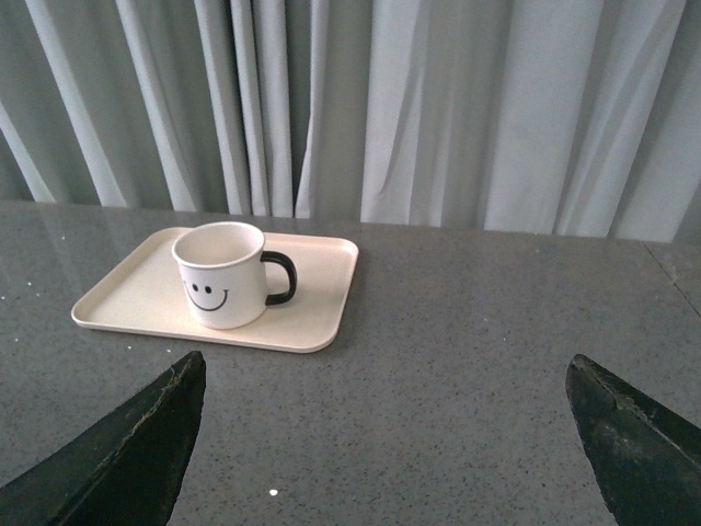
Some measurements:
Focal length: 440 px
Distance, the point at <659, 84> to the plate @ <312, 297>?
19.5 inches
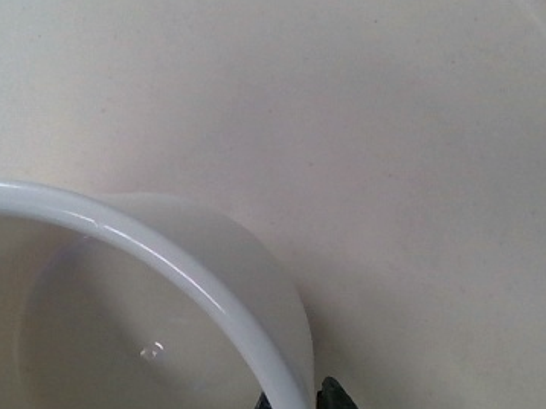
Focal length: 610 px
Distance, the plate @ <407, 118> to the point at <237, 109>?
2.0 inches
